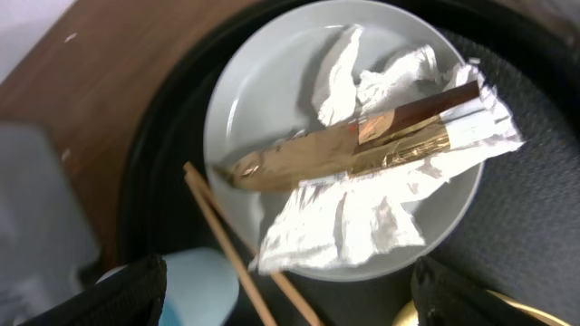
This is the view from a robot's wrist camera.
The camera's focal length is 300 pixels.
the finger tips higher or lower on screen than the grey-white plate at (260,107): lower
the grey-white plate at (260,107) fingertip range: 6.3 in
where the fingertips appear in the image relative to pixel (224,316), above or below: above
